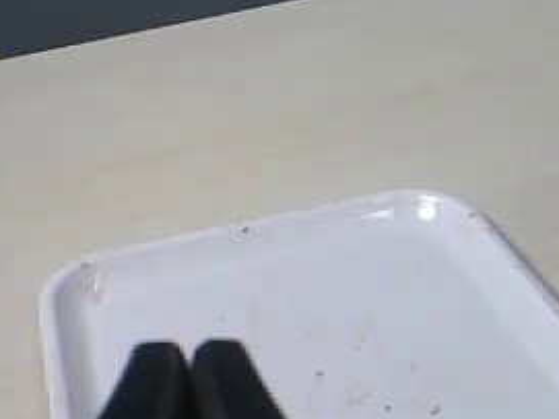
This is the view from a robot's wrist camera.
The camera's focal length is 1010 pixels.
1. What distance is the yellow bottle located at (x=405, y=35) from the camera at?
This image doesn't seem to have a yellow bottle in it.
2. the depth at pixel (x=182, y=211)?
51.3 centimetres
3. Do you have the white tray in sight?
Yes
